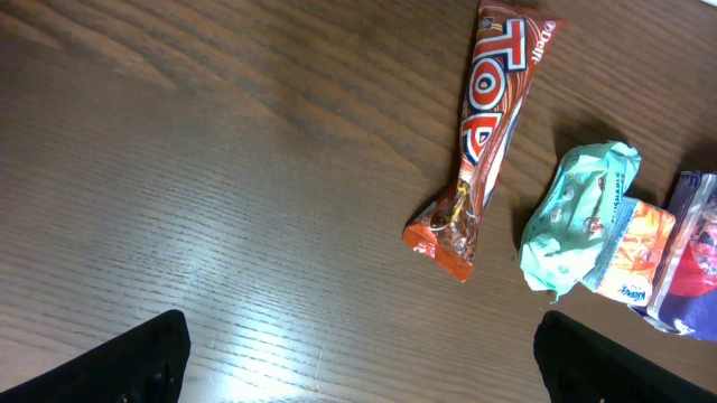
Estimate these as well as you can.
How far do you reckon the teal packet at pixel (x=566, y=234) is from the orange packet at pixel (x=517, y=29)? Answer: roughly 13.5cm
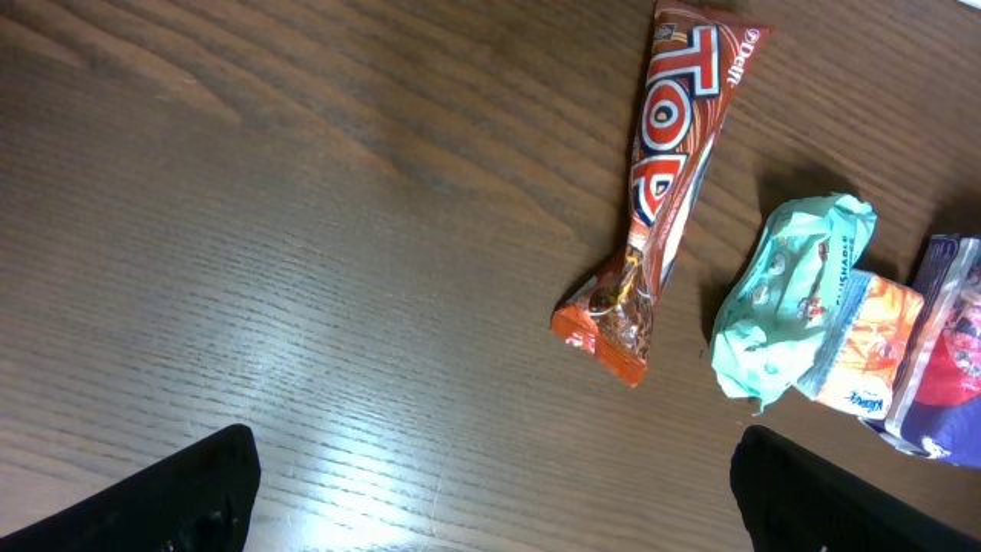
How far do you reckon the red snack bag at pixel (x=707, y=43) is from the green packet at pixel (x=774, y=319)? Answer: roughly 13.2cm
